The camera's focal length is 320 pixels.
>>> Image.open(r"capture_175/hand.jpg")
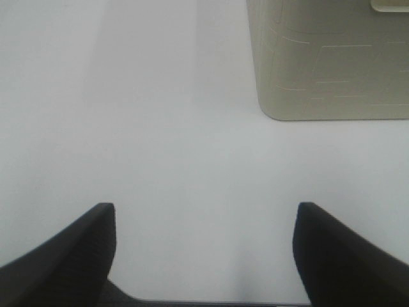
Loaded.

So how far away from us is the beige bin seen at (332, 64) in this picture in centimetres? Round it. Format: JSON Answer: {"estimate_cm": 32}
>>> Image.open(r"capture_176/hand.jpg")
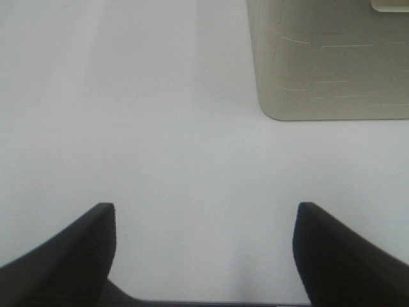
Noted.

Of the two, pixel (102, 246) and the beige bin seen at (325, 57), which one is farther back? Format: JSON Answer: {"estimate": "beige bin seen at (325, 57)"}
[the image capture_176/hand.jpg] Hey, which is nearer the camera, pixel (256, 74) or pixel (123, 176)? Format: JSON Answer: {"estimate": "pixel (123, 176)"}
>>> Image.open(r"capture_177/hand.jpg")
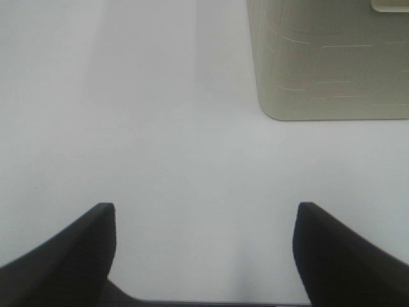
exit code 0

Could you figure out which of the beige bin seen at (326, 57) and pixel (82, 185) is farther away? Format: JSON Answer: {"estimate": "pixel (82, 185)"}
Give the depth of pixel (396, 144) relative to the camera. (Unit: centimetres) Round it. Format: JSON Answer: {"estimate_cm": 38}
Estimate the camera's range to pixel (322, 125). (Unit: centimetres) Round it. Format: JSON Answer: {"estimate_cm": 40}
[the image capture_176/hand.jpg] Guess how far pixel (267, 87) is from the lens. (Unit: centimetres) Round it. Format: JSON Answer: {"estimate_cm": 37}
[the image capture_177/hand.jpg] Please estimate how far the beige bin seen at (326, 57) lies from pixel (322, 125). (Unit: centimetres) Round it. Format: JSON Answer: {"estimate_cm": 11}
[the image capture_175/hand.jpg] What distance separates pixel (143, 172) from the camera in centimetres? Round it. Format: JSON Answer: {"estimate_cm": 37}
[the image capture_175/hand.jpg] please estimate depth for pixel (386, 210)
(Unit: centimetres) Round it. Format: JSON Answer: {"estimate_cm": 34}
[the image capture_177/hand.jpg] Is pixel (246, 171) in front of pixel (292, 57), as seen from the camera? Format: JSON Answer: {"estimate": false}
